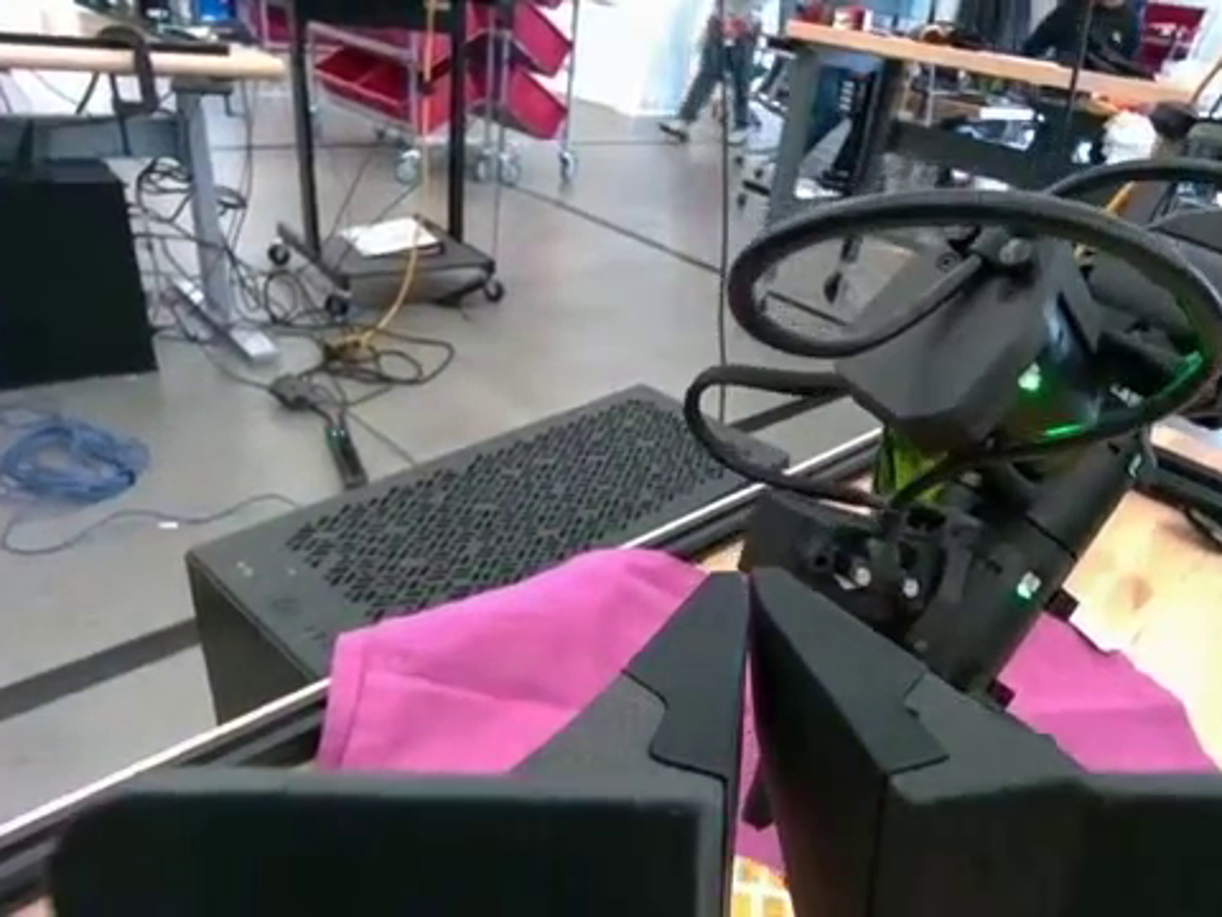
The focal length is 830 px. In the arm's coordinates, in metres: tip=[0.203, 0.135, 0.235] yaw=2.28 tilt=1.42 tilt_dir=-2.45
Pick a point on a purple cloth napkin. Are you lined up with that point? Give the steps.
Purple cloth napkin: at (507, 668)
Going straight down, the gripper lands: below the picture
Offset right in the picture ≈ -0.069 m
Offset up in the picture ≈ 0.236 m
Picture right, in the arm's axes = (cos(yaw), sin(yaw)) = (cos(2.28), sin(2.28)) = (-0.651, 0.759)
Picture up, in the arm's axes = (-sin(yaw), cos(yaw)) = (-0.759, -0.651)
Move = offset right × picture right + offset up × picture up = -0.069 × (-0.651, 0.759) + 0.236 × (-0.759, -0.651) = (-0.134, -0.206) m
Goal = tip + move = (0.203, 0.135) + (-0.134, -0.206) = (0.069, -0.071) m
Distance to move = √((-0.134)² + (-0.206)²) = 0.246 m
Lined up (within 0.02 m)? 0.246 ≥ 0.02, so no
